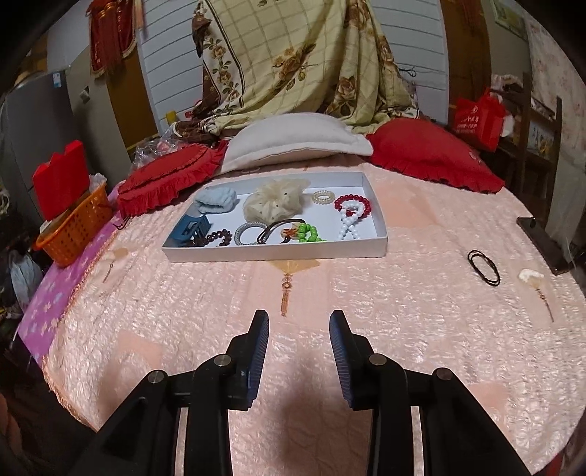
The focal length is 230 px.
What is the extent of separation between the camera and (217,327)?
24.0 centimetres

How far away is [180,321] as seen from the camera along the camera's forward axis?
0.822 ft

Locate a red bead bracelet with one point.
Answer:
(353, 200)

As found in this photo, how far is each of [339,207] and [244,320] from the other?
240mm

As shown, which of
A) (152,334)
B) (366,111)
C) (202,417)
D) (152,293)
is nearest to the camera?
(202,417)

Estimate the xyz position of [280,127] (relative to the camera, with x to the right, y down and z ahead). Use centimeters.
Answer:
(-3.7, -33.8, 50.3)

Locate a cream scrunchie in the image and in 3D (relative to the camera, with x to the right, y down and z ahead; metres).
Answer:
(273,201), at (-0.035, -0.095, 0.356)

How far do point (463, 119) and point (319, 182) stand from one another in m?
1.101

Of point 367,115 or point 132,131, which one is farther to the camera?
point 132,131

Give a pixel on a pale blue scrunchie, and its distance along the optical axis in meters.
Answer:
[214,202], 0.398 meters

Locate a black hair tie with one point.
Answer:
[483, 266]

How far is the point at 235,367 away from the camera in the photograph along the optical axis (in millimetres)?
74

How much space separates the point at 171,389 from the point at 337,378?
0.525ft

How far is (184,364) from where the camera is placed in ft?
0.684

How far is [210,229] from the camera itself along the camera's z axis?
15.05 inches

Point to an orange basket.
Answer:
(73,231)

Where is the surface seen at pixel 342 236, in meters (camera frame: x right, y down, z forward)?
(0.068, -0.035, 0.320)

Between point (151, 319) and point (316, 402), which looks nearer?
point (316, 402)

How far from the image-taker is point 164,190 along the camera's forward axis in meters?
0.465

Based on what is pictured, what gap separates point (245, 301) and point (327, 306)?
0.097 m

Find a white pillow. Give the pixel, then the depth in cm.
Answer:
[297, 143], 48.2 cm

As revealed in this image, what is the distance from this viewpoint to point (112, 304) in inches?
11.07

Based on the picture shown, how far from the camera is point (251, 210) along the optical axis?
1.171 ft
